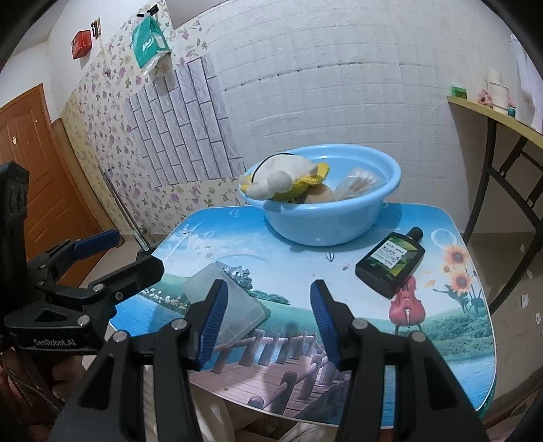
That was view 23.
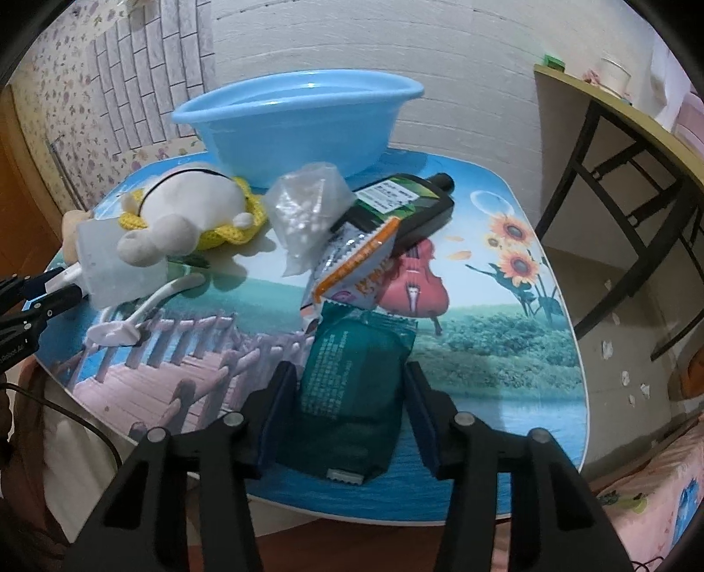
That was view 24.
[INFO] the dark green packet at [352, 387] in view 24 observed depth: 11 cm
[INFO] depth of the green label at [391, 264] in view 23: 21 cm
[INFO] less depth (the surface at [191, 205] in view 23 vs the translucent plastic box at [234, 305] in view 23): The translucent plastic box at [234, 305] in view 23
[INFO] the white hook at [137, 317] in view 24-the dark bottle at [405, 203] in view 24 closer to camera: The white hook
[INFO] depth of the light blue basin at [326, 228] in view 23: 25 cm
